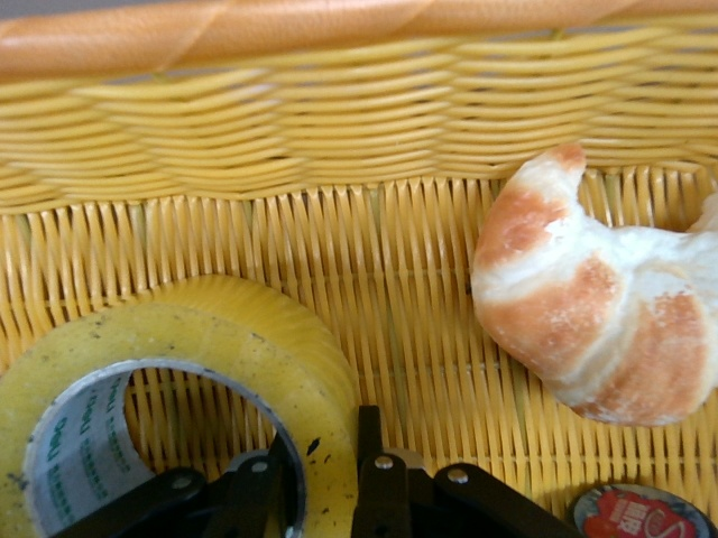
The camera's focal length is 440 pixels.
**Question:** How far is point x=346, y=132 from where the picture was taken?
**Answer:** 125 millimeters

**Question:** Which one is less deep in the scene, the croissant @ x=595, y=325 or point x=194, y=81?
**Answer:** point x=194, y=81

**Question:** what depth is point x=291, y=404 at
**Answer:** 113 millimeters

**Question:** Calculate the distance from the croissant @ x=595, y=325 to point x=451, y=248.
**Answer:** 58 millimeters

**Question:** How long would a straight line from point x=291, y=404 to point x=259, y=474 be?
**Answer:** 20 millimeters

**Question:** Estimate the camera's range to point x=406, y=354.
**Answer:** 168 millimeters

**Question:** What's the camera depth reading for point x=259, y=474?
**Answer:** 113 millimeters

